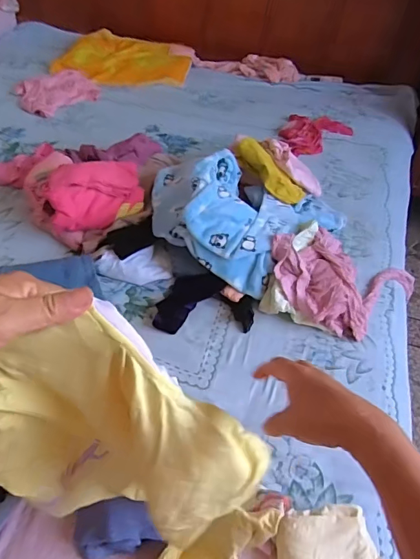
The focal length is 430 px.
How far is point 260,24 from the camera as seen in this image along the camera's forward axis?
2.14m

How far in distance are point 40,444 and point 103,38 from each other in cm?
222.3

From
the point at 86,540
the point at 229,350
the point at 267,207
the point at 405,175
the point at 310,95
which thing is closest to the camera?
the point at 86,540

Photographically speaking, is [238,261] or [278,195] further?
[278,195]

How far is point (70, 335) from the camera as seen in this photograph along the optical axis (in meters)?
0.29

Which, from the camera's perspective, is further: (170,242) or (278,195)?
(278,195)

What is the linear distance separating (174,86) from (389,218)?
112.4cm

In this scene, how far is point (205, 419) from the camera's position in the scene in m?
0.42

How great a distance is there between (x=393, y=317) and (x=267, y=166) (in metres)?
0.57

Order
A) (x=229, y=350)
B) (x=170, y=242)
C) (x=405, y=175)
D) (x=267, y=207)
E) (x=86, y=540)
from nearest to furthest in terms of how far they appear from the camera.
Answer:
(x=86, y=540) → (x=229, y=350) → (x=170, y=242) → (x=267, y=207) → (x=405, y=175)

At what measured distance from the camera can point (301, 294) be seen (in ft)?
3.58

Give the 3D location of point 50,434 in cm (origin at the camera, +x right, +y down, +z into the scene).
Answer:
(-16.4, 16.0, 44.7)

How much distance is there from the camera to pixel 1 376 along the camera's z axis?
0.30m

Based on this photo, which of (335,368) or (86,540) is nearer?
(86,540)

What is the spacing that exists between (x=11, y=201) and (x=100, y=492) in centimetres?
97.4

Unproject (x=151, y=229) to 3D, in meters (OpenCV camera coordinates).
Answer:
(-0.160, -0.137, 1.186)

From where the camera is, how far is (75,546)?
0.73m

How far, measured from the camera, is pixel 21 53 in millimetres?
2247

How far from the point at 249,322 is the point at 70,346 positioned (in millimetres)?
818

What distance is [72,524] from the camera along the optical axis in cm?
74.6

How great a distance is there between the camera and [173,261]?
118.7 cm

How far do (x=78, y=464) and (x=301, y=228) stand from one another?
0.84 m

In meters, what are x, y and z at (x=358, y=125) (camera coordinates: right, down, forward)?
(0.608, -0.629, 1.774)
